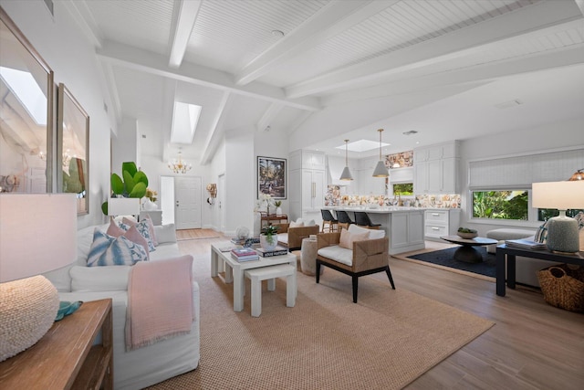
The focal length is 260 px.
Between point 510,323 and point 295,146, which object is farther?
point 295,146

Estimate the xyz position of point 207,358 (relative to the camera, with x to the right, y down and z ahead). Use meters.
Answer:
(-0.61, 1.18, 1.85)

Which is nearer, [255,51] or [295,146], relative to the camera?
[255,51]

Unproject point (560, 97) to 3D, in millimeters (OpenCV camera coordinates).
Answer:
(4068, -1478, 3877)

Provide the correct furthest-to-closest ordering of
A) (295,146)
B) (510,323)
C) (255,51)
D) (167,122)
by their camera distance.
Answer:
(295,146)
(167,122)
(255,51)
(510,323)

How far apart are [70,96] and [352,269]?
326 centimetres

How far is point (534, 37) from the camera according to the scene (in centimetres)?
267

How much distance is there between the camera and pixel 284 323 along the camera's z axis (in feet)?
7.67

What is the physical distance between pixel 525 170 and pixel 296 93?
5153 millimetres

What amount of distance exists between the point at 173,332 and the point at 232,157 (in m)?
6.20

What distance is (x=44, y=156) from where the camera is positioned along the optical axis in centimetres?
174

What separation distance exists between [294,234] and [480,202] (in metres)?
5.01

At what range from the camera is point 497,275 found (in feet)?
9.68

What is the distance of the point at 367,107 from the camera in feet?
17.3

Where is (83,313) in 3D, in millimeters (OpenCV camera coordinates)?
(-995, 566, 1222)

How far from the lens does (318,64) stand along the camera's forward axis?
4.25 metres

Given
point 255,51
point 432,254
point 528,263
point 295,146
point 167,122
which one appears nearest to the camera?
point 528,263

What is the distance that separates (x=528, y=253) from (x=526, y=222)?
382 cm

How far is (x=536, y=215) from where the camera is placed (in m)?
5.40

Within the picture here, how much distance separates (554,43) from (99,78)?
19.1 ft

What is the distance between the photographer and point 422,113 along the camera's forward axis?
4.67 m

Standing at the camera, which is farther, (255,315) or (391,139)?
(391,139)

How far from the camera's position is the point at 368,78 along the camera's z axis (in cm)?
399
